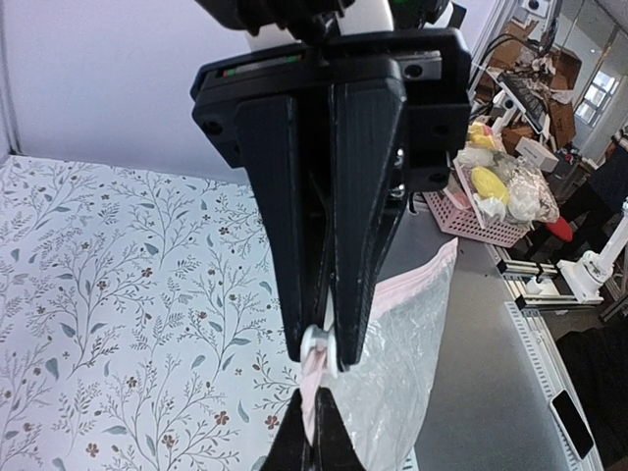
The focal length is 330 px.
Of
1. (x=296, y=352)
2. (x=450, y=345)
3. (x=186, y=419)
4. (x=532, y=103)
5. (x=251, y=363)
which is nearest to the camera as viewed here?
(x=296, y=352)

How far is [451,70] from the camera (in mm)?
98

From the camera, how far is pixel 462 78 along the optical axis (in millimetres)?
99

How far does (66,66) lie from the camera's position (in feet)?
1.68

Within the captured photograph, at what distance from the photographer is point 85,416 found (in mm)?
298

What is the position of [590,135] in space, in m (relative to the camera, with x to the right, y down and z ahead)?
(3.975, -1.357, 3.472)

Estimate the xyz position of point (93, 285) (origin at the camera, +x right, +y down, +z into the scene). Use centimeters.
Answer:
(-32.8, 8.1, 42.9)

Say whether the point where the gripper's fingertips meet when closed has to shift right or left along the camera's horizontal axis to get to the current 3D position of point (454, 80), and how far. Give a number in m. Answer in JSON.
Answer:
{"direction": "right", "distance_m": 0.050}

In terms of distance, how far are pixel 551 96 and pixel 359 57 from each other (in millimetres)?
4663

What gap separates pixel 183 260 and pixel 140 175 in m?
0.25

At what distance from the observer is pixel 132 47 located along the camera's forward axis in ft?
1.70

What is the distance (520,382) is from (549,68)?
420.3cm

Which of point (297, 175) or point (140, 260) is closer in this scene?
point (297, 175)

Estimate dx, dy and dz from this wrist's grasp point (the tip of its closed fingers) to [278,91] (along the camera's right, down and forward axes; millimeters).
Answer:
(-10, -95, 3)

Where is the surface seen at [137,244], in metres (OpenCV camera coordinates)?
(-0.289, 0.023, 0.509)

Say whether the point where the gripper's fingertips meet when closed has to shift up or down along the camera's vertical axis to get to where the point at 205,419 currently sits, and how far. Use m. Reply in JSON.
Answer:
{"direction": "down", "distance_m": 0.178}

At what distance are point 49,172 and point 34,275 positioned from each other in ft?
0.93

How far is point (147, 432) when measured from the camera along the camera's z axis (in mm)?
315

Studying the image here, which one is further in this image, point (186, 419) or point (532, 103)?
point (532, 103)

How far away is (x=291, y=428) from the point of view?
7.0 cm

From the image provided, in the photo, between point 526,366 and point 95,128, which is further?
point 95,128

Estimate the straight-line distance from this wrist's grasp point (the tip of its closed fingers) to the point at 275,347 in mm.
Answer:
380

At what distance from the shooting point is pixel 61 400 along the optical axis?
0.30 m

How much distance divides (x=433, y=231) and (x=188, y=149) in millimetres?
599

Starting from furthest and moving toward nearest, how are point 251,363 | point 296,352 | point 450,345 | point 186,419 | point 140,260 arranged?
1. point 450,345
2. point 140,260
3. point 251,363
4. point 186,419
5. point 296,352

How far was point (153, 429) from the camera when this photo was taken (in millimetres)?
321

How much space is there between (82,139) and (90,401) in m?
0.59
